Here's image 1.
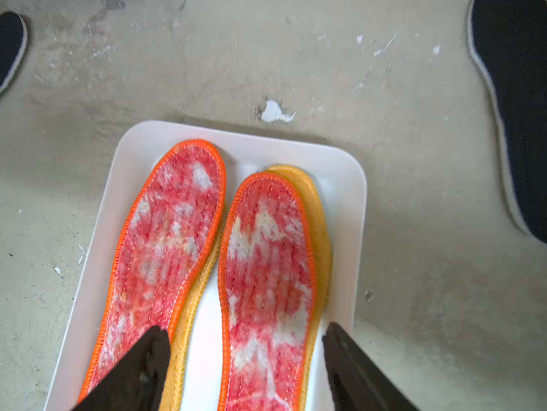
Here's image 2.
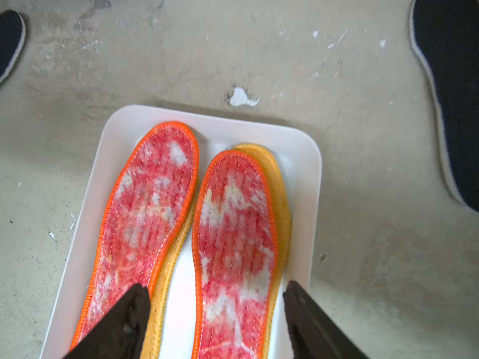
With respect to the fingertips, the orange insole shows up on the left side of the frame.
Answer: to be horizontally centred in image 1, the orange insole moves right.
